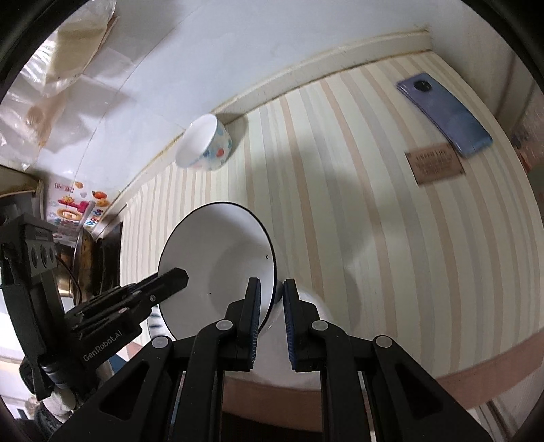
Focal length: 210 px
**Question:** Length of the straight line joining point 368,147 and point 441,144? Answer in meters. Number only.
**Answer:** 0.104

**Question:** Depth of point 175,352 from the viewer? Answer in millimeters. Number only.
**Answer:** 66

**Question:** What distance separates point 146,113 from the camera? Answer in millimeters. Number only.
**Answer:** 321

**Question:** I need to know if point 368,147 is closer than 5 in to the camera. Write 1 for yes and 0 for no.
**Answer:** 0

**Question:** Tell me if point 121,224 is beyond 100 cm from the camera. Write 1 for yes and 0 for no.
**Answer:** 0

